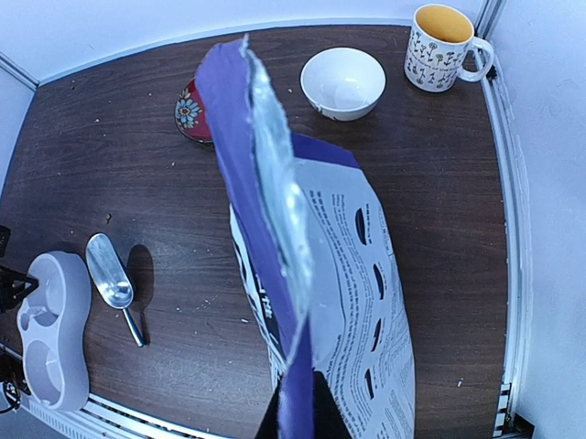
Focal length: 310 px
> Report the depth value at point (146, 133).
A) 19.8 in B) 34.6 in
A)
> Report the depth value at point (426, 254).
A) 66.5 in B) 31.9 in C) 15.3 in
C)
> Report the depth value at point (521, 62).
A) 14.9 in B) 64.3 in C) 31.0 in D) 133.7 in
A)
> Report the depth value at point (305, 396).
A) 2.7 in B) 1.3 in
A)
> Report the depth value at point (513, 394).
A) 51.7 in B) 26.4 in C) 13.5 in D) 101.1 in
C)
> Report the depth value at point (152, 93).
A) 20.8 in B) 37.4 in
A)
